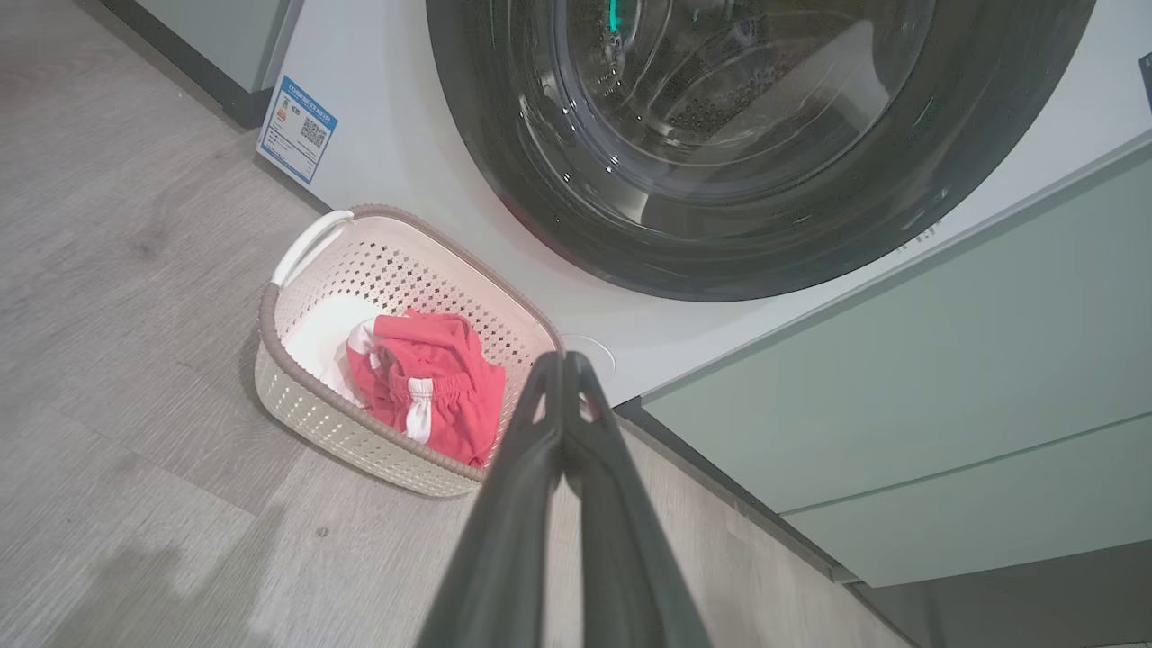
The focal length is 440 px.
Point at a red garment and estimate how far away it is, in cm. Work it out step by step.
Position in the image: (426, 379)
Endpoints: (349, 341), (501, 406)
Size in pixels = √((501 - 349)² + (406 - 341)²) = 165 px
Real size ≈ 17.5 cm
Depth = focal length × real size / size in pixels = 440 × 17.5 / 165 = 46.7 cm
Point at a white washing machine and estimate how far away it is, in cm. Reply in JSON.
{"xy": [694, 160], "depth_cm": 45.7}
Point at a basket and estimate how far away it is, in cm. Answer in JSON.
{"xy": [370, 266], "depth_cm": 52.3}
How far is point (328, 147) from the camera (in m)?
0.51
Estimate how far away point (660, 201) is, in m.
0.46
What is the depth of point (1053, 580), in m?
0.85
